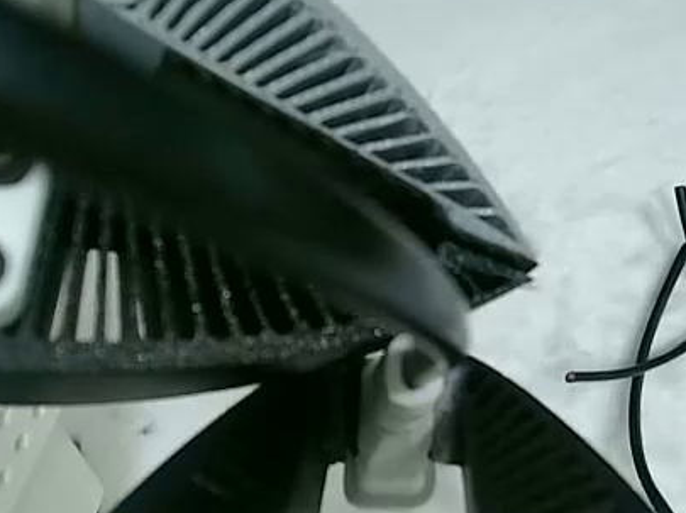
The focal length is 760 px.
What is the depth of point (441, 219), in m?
0.10
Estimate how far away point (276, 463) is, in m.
0.10
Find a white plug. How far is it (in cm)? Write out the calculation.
Location: (388, 451)
Opposite edges: (359, 417), (434, 426)
Apparent span = sqrt((434 - 359)^2 + (426 - 417)^2) = 76 px
Actual span ≈ 1.2 cm
Distance = focal length * actual span / apparent span = 760 * 1.2 / 76 = 12.0 cm
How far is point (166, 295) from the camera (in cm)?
8.8
